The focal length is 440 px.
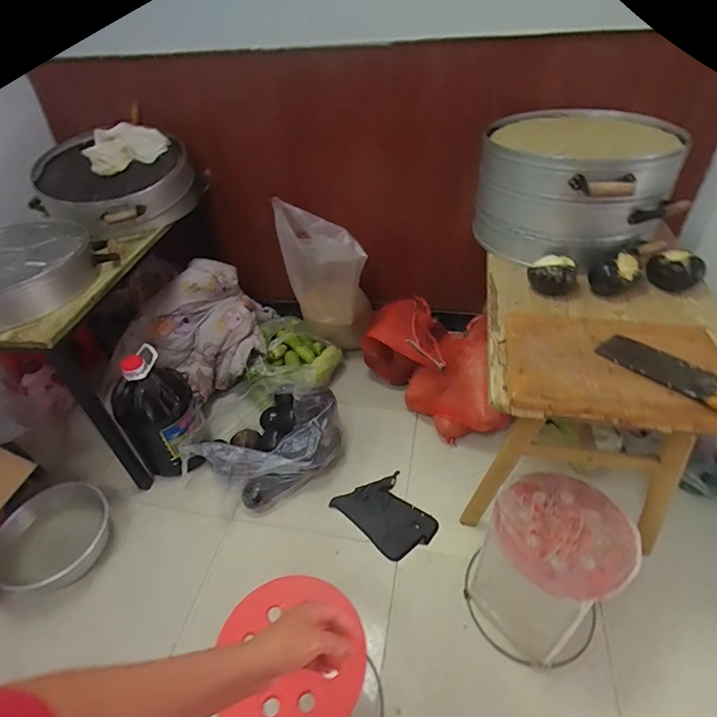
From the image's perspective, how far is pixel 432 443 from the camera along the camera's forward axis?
170.8cm

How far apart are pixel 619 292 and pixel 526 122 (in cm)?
71.2

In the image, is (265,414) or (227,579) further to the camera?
(265,414)

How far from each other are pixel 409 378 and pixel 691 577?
1.111 meters

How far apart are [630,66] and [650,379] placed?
1.358 m

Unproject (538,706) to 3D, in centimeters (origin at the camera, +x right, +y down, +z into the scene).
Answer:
(45.9, 88.5, 113.2)

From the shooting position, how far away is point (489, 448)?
5.452 feet

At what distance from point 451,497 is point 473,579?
1.005 feet

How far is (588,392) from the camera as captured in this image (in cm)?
91.5

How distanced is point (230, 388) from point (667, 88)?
2029 millimetres

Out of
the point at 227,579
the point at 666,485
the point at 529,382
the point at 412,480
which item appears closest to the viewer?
the point at 529,382

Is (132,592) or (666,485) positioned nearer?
(666,485)

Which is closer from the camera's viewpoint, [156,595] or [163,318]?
[156,595]

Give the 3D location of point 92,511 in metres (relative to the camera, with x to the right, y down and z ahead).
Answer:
(-0.950, 0.546, 1.585)

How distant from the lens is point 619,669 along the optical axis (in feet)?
3.834

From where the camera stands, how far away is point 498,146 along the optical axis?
4.577 ft

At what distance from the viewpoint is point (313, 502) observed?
5.097 ft

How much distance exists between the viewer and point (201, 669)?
415 mm

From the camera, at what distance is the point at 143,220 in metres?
1.669

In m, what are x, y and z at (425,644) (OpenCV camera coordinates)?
(0.186, 0.797, 1.237)

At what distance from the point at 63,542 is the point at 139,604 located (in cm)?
36.9

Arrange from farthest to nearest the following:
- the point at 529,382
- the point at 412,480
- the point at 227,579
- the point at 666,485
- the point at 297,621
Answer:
the point at 412,480 > the point at 227,579 > the point at 666,485 > the point at 529,382 > the point at 297,621

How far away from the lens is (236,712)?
826 mm
